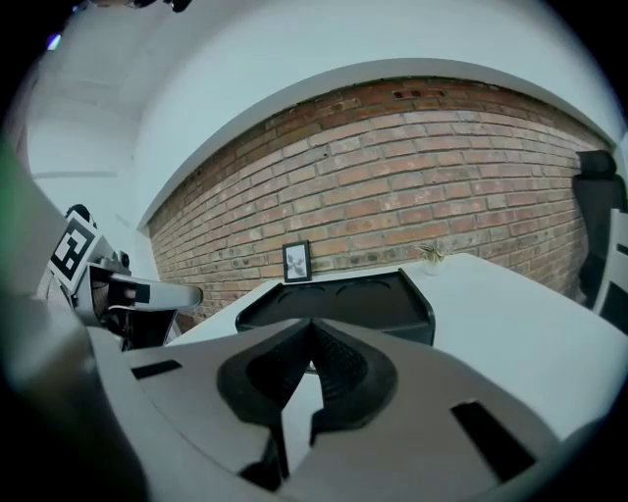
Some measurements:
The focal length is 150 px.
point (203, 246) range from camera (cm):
76.0
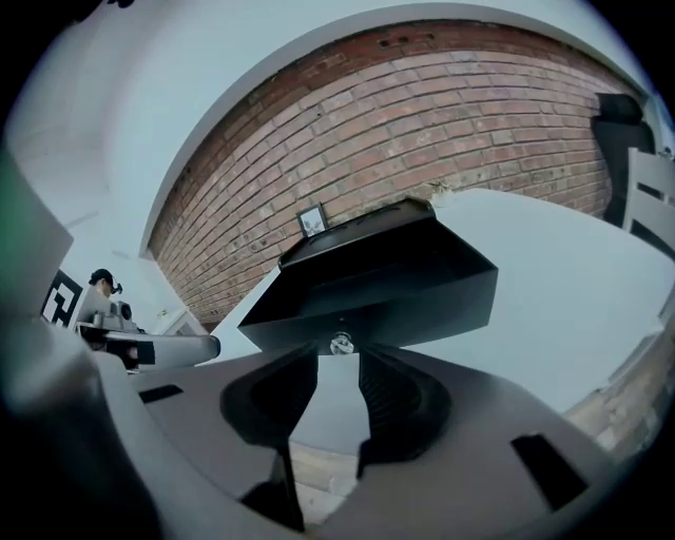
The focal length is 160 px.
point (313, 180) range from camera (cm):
54.2
